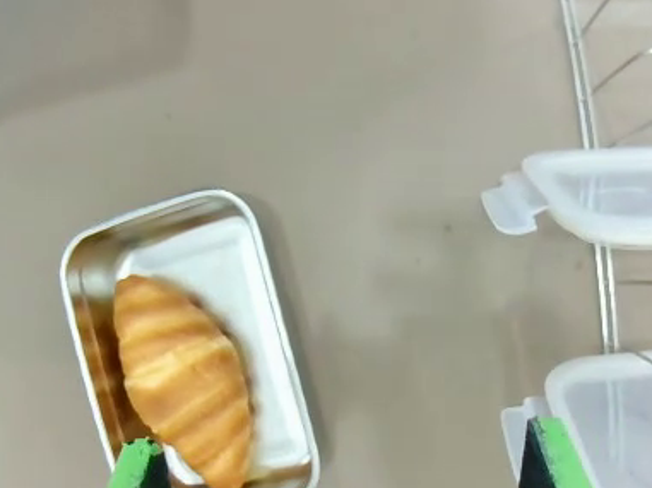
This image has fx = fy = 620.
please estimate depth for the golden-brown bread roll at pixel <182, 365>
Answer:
Somewhere near 34.7 cm.
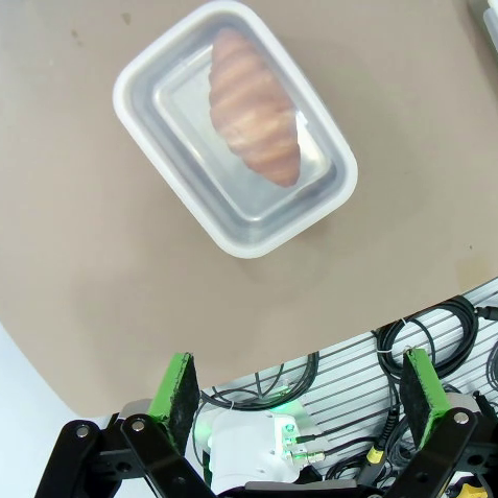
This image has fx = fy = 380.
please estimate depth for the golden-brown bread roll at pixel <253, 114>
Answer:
Somewhere near 29.1 cm.
